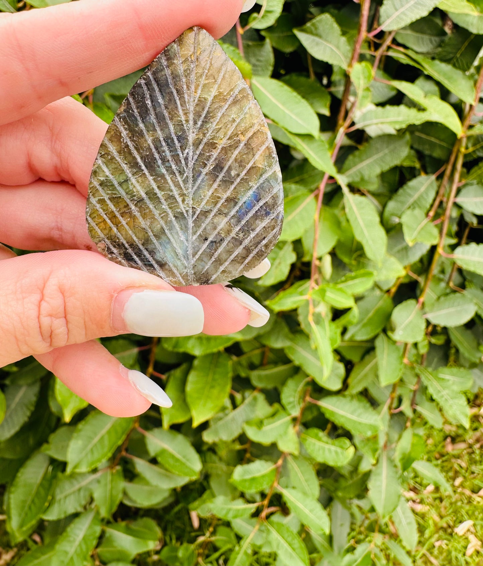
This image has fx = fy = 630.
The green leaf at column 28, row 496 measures 2.7 centimeters across.
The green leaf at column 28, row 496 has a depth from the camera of 40.4 centimeters.
